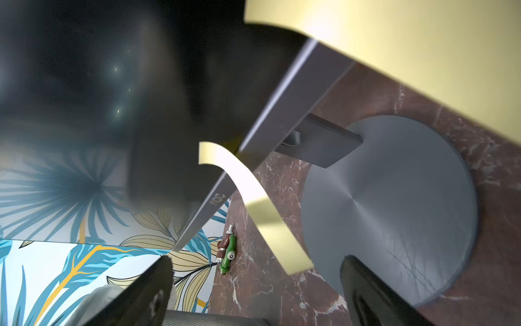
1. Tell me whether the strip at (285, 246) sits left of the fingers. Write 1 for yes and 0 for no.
0
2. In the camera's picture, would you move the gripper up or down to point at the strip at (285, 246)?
Up.
